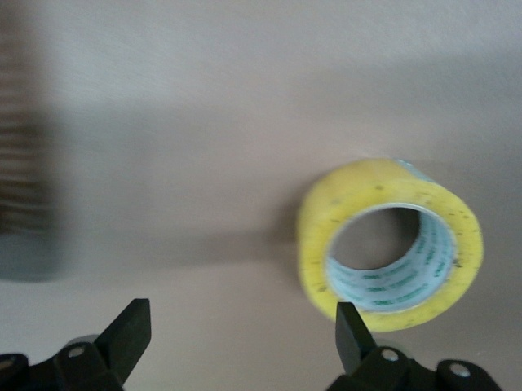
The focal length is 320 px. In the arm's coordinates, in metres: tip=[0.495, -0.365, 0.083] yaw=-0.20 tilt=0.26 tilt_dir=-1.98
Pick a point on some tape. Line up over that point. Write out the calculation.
Tape: at (401, 295)
Going straight down, the gripper lands at: (256, 240)
Error right in the picture: about 0.104 m
Error up in the picture: about -0.026 m
Picture right, in the arm's axes = (cos(yaw), sin(yaw)) = (cos(-0.20), sin(-0.20)) = (0.980, -0.199)
Picture up, in the arm's axes = (-sin(yaw), cos(yaw)) = (0.199, 0.980)
Move = error right * picture right + error up * picture up = 0.104 * (0.980, -0.199) + (-0.026) * (0.199, 0.980) = (0.097, -0.046) m
Goal = tip + move = (0.495, -0.365) + (0.097, -0.046) = (0.592, -0.411) m
Distance to move = sqrt(0.097^2 + (-0.046)^2) = 0.107 m
Lined up already (within 0.02 m)? 0.107 >= 0.02, so no
